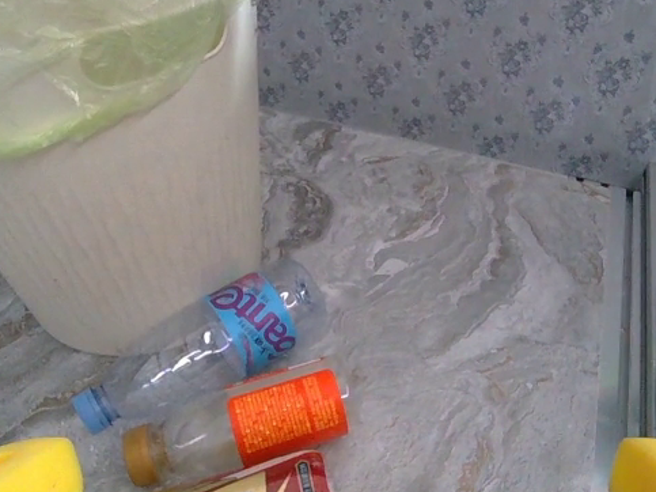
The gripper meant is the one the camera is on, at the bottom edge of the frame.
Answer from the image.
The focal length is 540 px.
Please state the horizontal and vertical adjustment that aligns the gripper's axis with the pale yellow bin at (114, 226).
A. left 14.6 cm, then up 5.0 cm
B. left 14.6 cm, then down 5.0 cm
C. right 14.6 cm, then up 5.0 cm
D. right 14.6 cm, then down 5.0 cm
B
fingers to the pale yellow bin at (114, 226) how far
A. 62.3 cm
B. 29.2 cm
B
